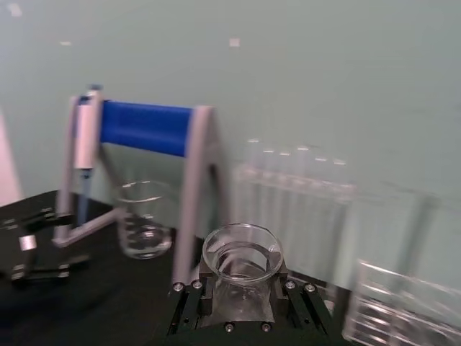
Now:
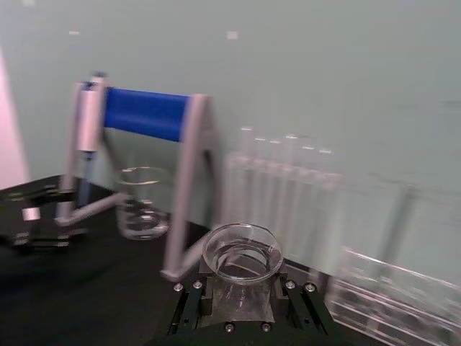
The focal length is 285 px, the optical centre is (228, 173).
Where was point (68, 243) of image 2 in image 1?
[68, 273]
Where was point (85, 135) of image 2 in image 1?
[81, 152]
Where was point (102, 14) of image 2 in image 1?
[96, 25]
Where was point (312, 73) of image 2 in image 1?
[320, 80]
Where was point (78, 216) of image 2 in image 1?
[76, 236]
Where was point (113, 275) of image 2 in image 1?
[117, 301]
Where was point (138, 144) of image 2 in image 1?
[137, 158]
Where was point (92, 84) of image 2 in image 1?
[88, 98]
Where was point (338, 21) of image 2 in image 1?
[347, 26]
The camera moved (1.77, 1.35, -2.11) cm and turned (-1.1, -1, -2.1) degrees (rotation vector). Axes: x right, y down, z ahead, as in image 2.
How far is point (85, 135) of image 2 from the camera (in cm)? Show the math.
In image 1: (81, 152)
Lens distortion: small
Corrected for the turn = (81, 152) rotated by (1.1, 1, 2.1) degrees = (88, 141)
Disparity in y = 141 − 135 = 6 px, too small to triangulate
Estimated depth ≈ 48.6 cm
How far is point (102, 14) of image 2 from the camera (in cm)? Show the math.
In image 1: (96, 25)
Lens distortion: small
Corrected for the turn = (96, 25) rotated by (1.1, 1, 2.1) degrees = (106, 14)
Disparity in x = 106 − 102 = 4 px, too small to triangulate
Estimated depth ≈ 56.7 cm
